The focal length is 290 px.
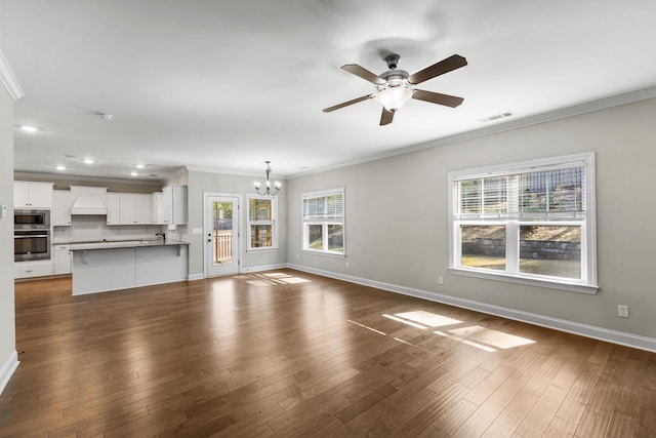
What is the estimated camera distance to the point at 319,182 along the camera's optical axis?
7418mm

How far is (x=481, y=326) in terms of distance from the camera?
12.4ft

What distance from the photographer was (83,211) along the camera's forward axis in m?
7.67

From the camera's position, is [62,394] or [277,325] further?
[277,325]

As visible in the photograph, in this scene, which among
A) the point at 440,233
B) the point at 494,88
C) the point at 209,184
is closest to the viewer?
the point at 494,88

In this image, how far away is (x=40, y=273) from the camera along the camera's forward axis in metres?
7.05

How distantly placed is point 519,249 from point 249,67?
399 centimetres

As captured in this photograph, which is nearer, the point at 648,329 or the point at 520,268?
the point at 648,329

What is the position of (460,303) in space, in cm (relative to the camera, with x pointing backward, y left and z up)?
(-459, -207, -131)

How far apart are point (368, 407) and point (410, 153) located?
166 inches

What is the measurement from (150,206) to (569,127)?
972 cm

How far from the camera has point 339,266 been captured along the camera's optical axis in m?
6.84

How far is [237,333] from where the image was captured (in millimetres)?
3588

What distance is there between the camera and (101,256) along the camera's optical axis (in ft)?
18.9

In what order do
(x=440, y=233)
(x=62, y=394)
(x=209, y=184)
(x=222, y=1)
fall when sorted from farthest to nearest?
(x=209, y=184) > (x=440, y=233) > (x=62, y=394) > (x=222, y=1)

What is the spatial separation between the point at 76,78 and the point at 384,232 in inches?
191

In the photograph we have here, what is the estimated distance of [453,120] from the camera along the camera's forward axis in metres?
3.90

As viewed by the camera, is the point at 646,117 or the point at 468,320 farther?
the point at 468,320

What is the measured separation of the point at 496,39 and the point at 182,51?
93.3 inches

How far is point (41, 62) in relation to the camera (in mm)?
2398

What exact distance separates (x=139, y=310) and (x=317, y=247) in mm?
4112

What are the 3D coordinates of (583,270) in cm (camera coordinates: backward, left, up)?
(-349, -304, -61)

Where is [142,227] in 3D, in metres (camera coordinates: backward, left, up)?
(-8.85, 5.58, -0.25)
